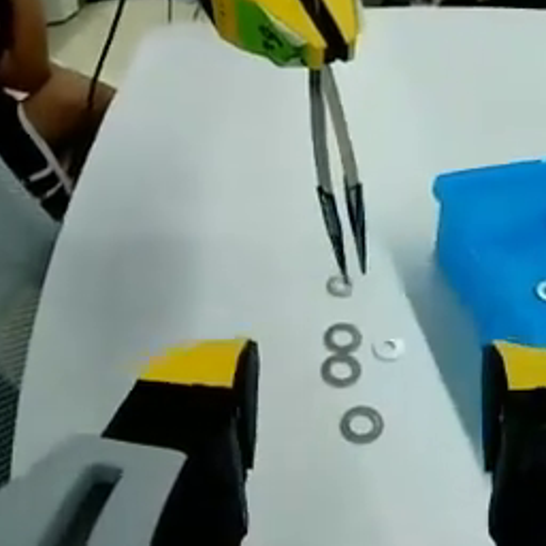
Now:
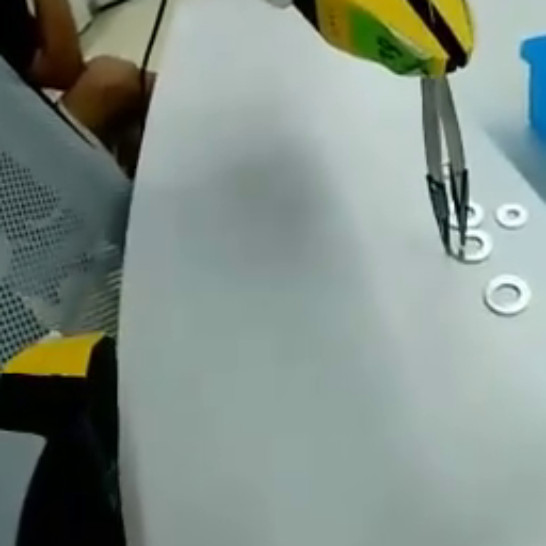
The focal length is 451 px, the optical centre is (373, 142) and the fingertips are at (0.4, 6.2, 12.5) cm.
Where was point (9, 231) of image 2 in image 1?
out of view
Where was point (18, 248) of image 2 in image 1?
out of view
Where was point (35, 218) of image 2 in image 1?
out of view
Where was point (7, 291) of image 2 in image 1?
out of view
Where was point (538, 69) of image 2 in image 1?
[448, 208]
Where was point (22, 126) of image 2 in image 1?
out of view
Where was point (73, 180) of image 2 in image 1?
[4, 217]
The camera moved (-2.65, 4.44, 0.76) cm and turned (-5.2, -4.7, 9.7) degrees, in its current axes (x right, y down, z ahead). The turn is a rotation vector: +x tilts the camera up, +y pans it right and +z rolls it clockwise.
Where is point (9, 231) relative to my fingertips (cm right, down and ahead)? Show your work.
Match in image 1: out of view, so can't triangulate
Depth by eye: about 18.6 cm
Right of the camera: about -20.1 cm
Down from the camera: about 4.9 cm
Offset = (right, down, depth) - fingertips = (-20.1, 4.9, 18.6) - (0.4, 6.2, 12.5) = (-20.5, -1.3, 6.1) cm
Between the fingers? no
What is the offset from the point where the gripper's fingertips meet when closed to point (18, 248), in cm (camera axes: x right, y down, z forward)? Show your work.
Match in image 1: out of view, so can't triangulate
Depth by eye: about 18.7 cm
Right of the camera: about -19.6 cm
Down from the camera: about 5.8 cm
Offset = (right, down, depth) - fingertips = (-19.6, 5.8, 18.7) - (0.4, 6.2, 12.5) = (-20.0, -0.4, 6.2) cm
Between the fingers? no
